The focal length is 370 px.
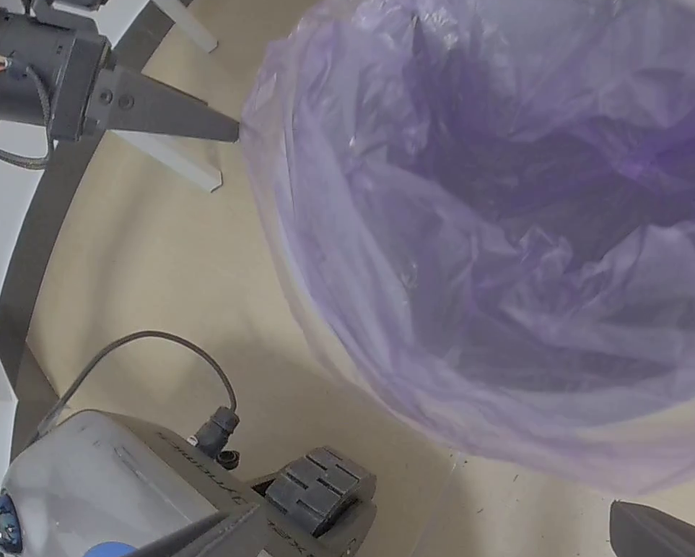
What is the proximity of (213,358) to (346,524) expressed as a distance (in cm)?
29.9

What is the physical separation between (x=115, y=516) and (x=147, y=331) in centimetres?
43.6

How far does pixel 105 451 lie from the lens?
0.673 ft

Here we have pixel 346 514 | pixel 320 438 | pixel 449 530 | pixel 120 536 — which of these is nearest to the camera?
pixel 120 536

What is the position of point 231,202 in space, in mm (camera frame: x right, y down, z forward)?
(-168, -109, 544)

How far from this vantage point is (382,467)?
1.136ft

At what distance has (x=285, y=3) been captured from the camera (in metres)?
0.661

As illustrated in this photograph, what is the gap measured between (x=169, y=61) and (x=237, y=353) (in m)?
0.734

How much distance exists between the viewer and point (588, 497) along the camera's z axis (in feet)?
0.827

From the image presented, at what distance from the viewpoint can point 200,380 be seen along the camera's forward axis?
0.487m

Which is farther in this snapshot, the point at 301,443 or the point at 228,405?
the point at 228,405

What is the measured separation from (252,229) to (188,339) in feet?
0.576

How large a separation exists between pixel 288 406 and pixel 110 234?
53.6 cm

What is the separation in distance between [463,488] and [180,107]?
360 millimetres

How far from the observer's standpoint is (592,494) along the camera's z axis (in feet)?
0.825

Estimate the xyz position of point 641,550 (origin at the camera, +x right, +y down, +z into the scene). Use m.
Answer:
(0.065, 0.061, 0.054)

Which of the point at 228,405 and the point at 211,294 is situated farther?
the point at 211,294

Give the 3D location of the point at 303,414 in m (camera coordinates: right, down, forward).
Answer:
(-0.052, 0.147, 0.402)

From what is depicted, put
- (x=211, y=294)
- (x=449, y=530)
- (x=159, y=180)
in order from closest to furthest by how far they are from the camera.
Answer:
(x=449, y=530)
(x=211, y=294)
(x=159, y=180)

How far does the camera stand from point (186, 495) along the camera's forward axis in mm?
183

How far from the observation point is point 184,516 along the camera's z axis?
16.8 cm

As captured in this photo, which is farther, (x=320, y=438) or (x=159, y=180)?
(x=159, y=180)

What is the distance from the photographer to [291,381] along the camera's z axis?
420 mm
